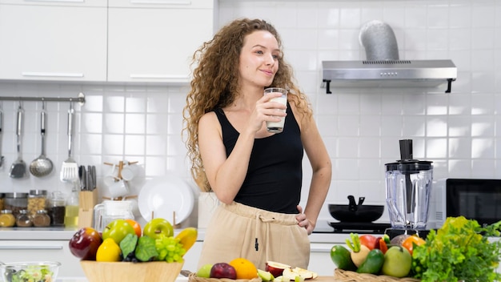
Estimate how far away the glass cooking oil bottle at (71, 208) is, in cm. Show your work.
Edge pixels: (73, 189), (70, 227)
True size ≈ 22.1 cm
Size in pixels = √((73 - 70)² + (227 - 189)²) = 38 px
Focal length ≈ 650 px
Distance from the camera = focal length · true size / size in pixels = 650 · 22.1 / 38 = 378.0 cm
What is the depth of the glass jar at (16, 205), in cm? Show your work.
Edge pixels: (15, 192), (15, 216)
True size ≈ 13.6 cm
Size in pixels = 216 - 192 = 24 px
Distance from the camera = focal length · true size / size in pixels = 650 · 13.6 / 24 = 368.3 cm
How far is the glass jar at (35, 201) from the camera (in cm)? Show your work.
Edge pixels: (32, 189), (32, 215)
True size ≈ 14.6 cm
Size in pixels = 215 - 189 = 26 px
Distance from the camera = focal length · true size / size in pixels = 650 · 14.6 / 26 = 365.0 cm
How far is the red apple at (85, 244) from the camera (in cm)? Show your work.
Edge pixels: (68, 242), (101, 242)
True size ≈ 6.7 cm
Size in pixels = 101 - 68 = 33 px
Distance from the camera = focal length · true size / size in pixels = 650 · 6.7 / 33 = 132.0 cm
